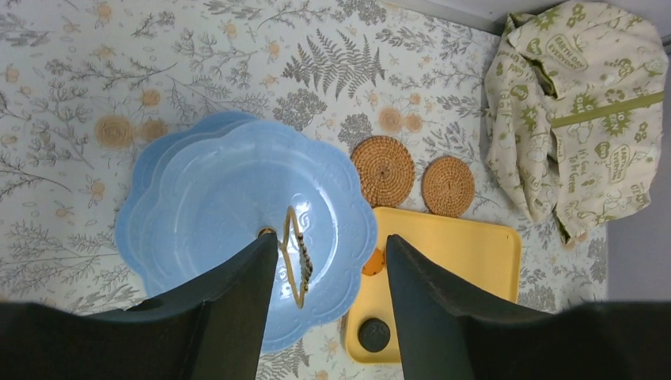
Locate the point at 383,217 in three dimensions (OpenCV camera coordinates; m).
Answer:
(0.067, 0.034, 0.494)

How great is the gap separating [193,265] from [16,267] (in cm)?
27.0

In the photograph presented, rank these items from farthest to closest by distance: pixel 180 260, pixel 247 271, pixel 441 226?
pixel 441 226
pixel 180 260
pixel 247 271

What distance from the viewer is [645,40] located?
0.56m

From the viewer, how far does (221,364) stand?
7.2 cm

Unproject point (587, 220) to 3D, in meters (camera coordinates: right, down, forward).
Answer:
(0.475, 0.051, 0.638)

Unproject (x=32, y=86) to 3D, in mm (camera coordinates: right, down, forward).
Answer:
(-324, -114, 358)

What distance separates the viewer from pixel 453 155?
0.55m

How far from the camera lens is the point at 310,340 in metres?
0.46

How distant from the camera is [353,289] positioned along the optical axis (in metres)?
0.26

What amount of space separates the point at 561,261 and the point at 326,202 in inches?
23.21

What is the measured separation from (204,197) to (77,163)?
24.8cm

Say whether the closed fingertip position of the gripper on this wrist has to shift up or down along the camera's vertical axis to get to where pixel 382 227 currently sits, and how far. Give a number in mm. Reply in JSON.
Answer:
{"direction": "down", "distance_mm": 30}

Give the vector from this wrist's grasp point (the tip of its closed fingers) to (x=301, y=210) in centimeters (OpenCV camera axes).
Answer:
(-2.3, -0.6, 9.2)

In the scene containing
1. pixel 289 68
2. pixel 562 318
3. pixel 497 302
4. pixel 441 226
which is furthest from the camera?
pixel 441 226

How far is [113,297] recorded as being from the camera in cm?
37.8

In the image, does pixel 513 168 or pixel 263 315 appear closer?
pixel 263 315

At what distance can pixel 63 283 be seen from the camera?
0.36 m

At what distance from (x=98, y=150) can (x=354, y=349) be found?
15.98 inches

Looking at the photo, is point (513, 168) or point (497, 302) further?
point (513, 168)

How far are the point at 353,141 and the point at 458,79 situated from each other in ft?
0.73

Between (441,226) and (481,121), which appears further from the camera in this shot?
(481,121)

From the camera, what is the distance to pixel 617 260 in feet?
2.29

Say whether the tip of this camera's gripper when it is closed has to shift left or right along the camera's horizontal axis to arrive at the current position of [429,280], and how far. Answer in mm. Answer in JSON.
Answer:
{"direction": "right", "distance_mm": 26}

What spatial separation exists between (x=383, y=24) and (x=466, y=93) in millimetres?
177

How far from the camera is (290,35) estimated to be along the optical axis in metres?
0.46

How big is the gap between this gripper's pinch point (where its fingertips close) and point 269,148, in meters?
0.10
